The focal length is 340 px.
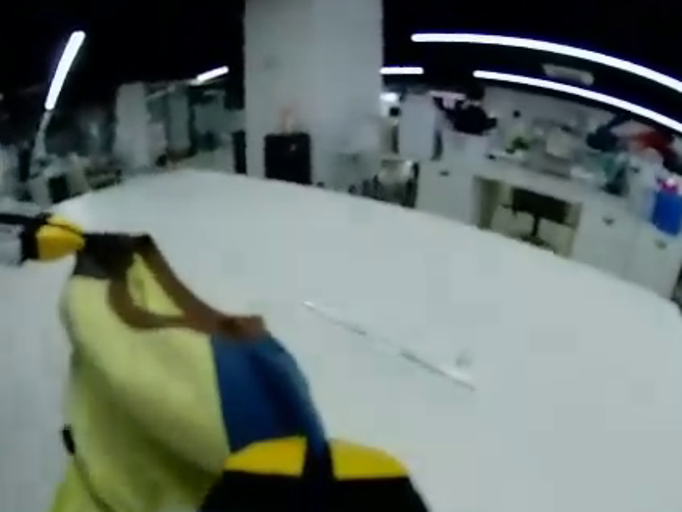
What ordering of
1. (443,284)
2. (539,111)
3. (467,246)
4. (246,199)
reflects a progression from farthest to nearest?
(539,111)
(246,199)
(467,246)
(443,284)

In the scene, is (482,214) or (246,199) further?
(482,214)

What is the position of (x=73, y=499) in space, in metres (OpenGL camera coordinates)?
(-0.226, -0.207, -0.160)

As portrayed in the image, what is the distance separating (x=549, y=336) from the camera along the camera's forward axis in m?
0.465

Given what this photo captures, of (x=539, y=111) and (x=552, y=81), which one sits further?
(x=539, y=111)

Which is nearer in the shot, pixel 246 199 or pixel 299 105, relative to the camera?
pixel 246 199

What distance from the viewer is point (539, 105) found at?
505.2 cm

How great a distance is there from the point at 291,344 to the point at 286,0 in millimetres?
3217

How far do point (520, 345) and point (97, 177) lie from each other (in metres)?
5.878

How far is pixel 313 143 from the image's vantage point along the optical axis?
2.794 meters

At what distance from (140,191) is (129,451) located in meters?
1.501

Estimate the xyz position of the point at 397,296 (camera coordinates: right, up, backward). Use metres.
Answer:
(0.096, -0.068, -0.568)

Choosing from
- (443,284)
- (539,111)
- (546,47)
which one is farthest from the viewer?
(539,111)

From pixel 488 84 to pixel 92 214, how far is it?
261.27 inches

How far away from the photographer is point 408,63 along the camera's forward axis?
528.8 centimetres

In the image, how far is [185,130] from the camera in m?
5.170

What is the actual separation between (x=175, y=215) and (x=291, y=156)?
6.210 ft

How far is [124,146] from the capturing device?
4553 mm

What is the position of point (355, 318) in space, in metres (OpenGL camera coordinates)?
(0.022, -0.094, -0.499)

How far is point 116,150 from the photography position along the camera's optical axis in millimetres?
4470

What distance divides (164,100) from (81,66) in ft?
5.531

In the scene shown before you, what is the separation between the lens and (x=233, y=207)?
105.7 cm

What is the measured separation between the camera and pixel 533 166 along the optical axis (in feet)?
9.579
